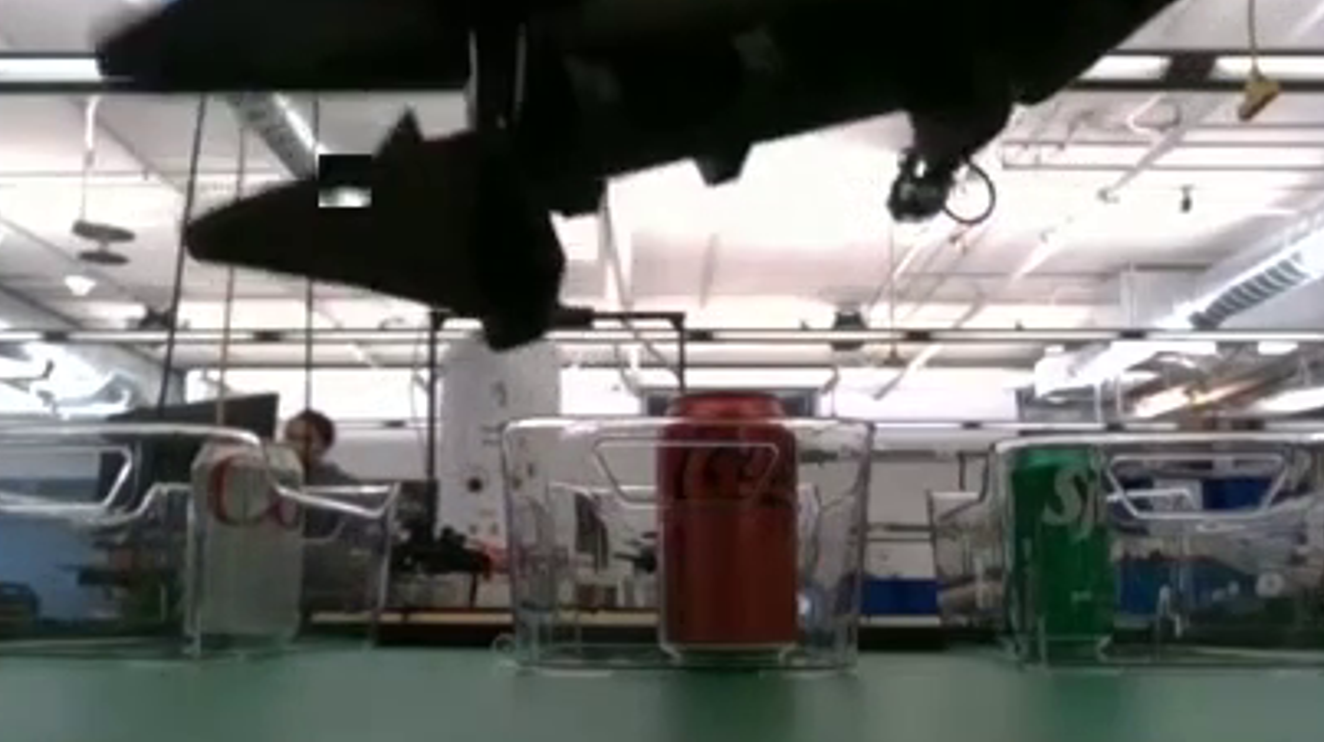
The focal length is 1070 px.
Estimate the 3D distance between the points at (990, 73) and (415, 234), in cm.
15.9
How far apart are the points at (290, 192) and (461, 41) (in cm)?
10.5
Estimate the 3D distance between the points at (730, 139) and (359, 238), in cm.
10.4
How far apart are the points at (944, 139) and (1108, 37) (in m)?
0.051
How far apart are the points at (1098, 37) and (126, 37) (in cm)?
24.5
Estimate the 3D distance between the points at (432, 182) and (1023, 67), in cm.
16.5
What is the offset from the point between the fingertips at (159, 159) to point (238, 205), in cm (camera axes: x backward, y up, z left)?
-3.5, -0.2, -0.6
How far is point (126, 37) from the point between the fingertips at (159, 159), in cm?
3.8
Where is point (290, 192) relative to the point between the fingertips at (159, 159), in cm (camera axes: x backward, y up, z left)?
-4.0, 0.3, -1.8
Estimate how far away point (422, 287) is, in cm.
30.0
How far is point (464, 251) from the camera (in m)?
0.300
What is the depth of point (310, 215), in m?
0.292
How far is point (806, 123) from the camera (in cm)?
28.4
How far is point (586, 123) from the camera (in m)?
0.249
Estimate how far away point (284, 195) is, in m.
0.292
